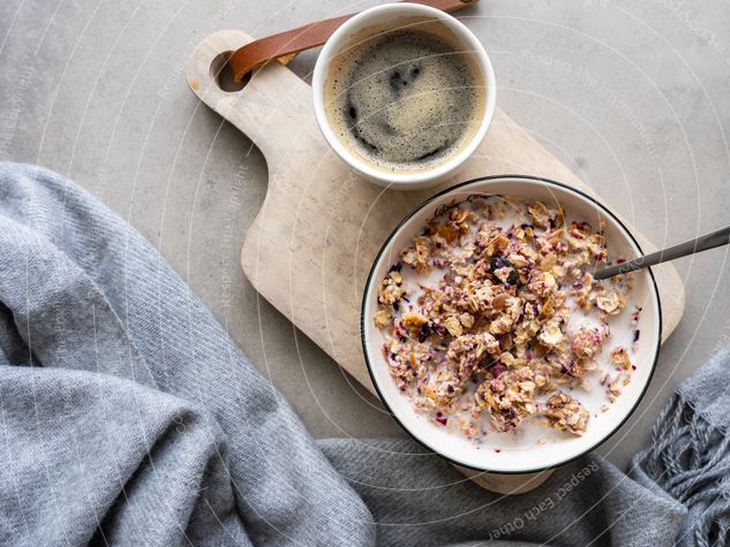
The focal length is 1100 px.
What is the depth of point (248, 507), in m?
0.575
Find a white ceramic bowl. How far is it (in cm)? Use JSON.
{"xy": [522, 442], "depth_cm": 56.5}
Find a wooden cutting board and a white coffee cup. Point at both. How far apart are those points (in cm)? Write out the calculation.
Wooden cutting board: at (341, 204), depth ≈ 57.4 cm
White coffee cup: at (385, 21), depth ≈ 55.0 cm
Gap in the image plane ≈ 9.3 cm
Depth gap = 57.4 − 55.0 = 2.4 cm
Distance = √(gap in the image plane² + depth gap²) = √(9.3² + 2.4²) = 9.6 cm
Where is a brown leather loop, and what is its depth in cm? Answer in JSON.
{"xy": [330, 25], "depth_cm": 57.6}
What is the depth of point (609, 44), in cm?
61.4
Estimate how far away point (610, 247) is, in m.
0.564
